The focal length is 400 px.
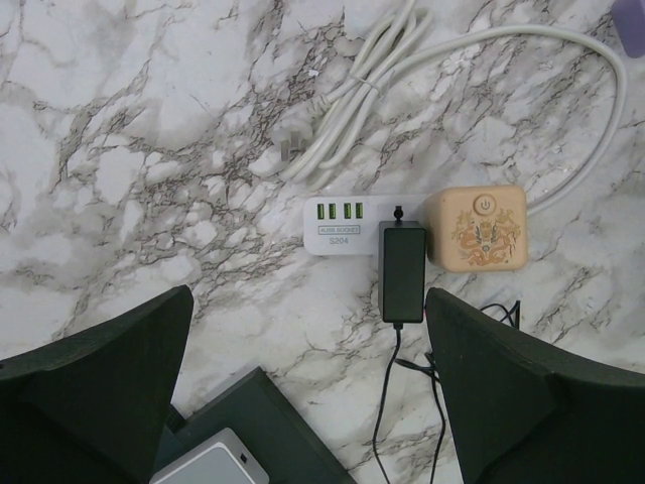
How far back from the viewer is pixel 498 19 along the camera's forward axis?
12.63 inches

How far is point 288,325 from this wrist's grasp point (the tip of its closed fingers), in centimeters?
23.3

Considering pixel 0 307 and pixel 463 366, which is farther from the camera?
pixel 0 307

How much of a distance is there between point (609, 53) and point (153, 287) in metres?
0.442

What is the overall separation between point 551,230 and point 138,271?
0.381m

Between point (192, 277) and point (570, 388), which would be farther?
point (192, 277)

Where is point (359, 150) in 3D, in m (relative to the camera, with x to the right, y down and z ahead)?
(0.029, -0.084, 0.345)

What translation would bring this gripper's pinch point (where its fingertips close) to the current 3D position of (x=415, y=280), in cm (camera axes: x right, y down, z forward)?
(7.1, 0.5, 13.3)

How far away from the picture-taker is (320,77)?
13.35 inches

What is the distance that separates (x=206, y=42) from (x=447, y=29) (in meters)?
0.207

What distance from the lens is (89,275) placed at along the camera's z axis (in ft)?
1.260

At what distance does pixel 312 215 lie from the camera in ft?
1.070

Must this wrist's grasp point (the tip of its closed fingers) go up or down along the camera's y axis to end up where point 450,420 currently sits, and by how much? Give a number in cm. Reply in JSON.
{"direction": "down", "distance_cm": 3.4}

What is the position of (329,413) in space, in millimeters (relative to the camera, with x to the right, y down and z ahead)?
(3, 163, 383)

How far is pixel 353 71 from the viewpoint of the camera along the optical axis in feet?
1.049

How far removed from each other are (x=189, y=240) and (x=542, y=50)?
0.346 m

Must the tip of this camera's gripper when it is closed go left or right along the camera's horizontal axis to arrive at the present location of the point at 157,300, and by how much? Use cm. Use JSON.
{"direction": "left", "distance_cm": 4.7}

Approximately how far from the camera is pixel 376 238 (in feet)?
1.064

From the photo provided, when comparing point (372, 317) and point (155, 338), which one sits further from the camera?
point (372, 317)

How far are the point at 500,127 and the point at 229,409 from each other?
348 millimetres

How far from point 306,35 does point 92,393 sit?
33.0cm

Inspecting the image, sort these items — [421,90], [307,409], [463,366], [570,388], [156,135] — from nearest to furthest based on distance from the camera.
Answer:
[570,388] → [463,366] → [421,90] → [156,135] → [307,409]

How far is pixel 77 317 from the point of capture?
0.392 m

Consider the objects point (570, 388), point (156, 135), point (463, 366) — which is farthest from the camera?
point (156, 135)

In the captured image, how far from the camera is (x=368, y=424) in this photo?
382 millimetres

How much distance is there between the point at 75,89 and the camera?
359 mm

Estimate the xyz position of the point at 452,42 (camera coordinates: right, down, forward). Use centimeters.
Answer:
(10.2, -16.5, 31.8)
